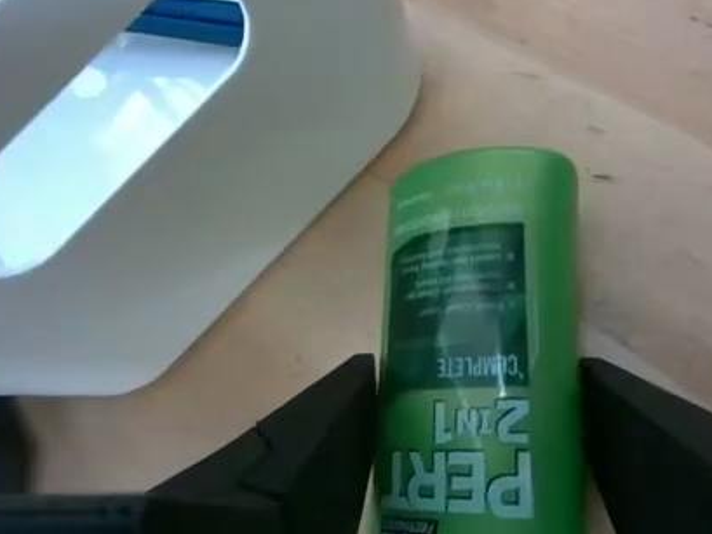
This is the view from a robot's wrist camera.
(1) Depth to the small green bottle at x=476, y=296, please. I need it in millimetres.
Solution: Depth: 94 mm.
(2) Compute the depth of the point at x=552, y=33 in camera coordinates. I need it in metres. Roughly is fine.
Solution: Its depth is about 0.14 m.
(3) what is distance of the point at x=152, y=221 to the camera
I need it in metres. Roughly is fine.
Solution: Roughly 0.11 m.
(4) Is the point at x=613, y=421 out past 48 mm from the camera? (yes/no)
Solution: Yes.
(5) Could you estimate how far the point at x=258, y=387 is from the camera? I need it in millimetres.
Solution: Approximately 136 mm.
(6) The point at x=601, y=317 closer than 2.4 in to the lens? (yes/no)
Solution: No.
